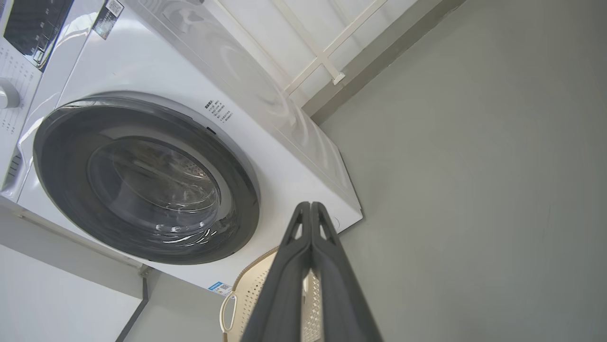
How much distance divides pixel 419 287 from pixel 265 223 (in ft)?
1.220

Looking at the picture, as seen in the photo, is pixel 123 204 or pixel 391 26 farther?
pixel 391 26

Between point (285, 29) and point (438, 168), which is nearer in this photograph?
point (438, 168)

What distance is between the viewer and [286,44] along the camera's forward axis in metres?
1.083

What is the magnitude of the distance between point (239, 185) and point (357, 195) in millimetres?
384

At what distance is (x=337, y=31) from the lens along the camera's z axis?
1097 millimetres

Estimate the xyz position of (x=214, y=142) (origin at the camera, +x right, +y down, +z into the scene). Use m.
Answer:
(-0.160, -0.050, 0.422)

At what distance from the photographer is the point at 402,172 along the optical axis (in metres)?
0.646

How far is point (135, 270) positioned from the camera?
1.660 m

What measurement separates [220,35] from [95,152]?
15.63 inches

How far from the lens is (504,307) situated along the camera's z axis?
1.089 ft

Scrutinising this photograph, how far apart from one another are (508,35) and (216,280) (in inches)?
46.23

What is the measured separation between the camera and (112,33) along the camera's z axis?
0.355 m

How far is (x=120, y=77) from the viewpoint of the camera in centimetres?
39.0

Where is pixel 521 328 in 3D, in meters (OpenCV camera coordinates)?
(0.305, 0.221, 0.304)

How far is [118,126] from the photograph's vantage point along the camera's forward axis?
414mm

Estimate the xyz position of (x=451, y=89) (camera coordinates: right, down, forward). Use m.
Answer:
(0.460, -0.247, 0.708)

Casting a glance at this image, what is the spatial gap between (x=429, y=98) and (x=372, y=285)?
0.612 meters

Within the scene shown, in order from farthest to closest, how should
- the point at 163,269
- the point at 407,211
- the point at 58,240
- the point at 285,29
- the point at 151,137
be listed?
the point at 58,240 → the point at 285,29 → the point at 163,269 → the point at 407,211 → the point at 151,137

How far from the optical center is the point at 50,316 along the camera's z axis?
48.18 inches

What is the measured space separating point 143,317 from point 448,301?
1719 millimetres

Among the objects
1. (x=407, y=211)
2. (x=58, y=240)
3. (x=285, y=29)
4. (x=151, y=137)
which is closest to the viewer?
(x=151, y=137)
